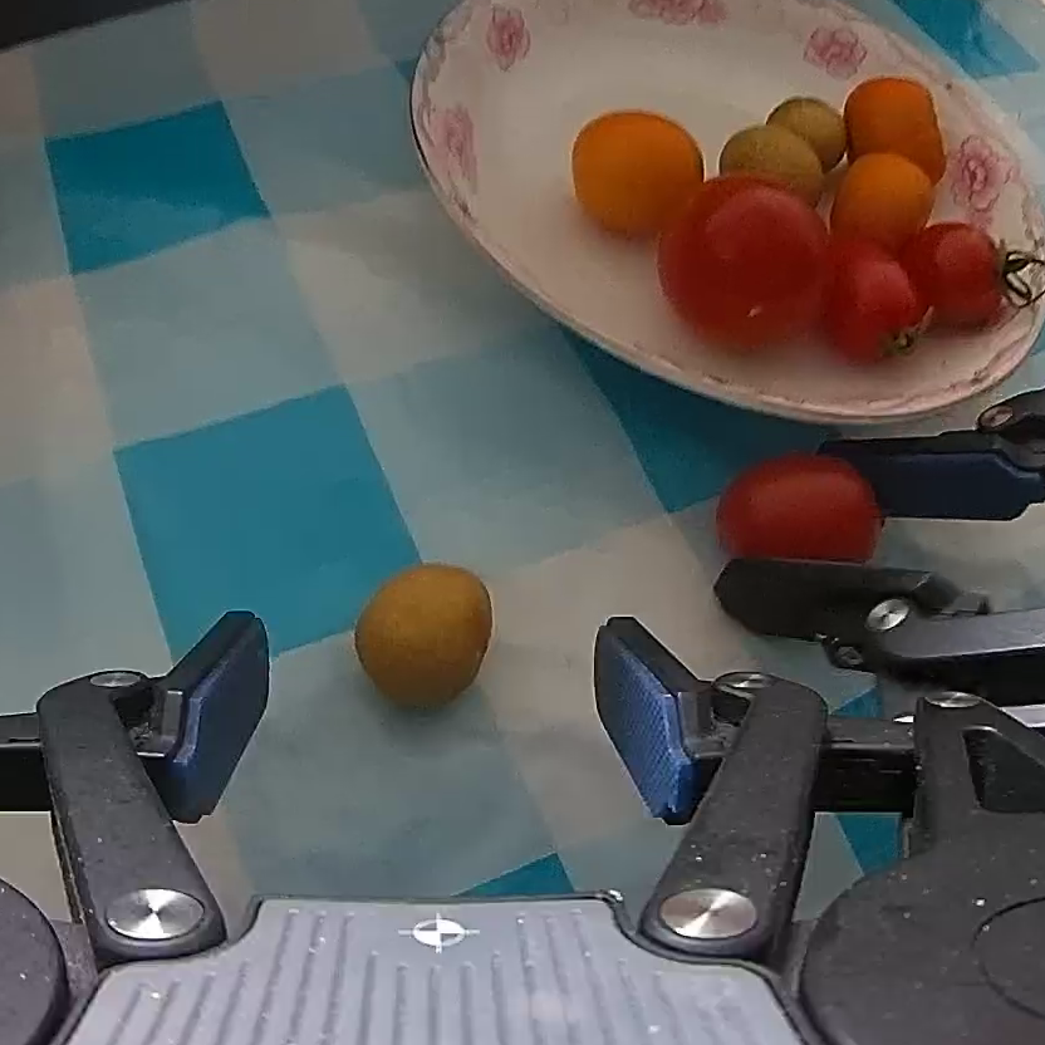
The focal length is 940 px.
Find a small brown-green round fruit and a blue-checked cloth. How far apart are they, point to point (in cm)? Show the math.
Small brown-green round fruit: at (422, 628), depth: about 16.8 cm
Blue-checked cloth: at (205, 368), depth: about 21.9 cm
Gap in the image plane: about 7.3 cm
Depth gap = 21.9 - 16.8 = 5.1 cm
Total distance = sqrt(gap in the image plane^2 + depth gap^2) = sqrt(7.3^2 + 5.1^2) = 8.9 cm
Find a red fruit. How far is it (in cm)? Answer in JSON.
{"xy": [742, 254], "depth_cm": 20.1}
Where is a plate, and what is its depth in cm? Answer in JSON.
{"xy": [707, 44], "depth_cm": 28.6}
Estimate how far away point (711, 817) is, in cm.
7.4
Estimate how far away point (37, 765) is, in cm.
8.9
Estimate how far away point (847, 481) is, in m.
0.184
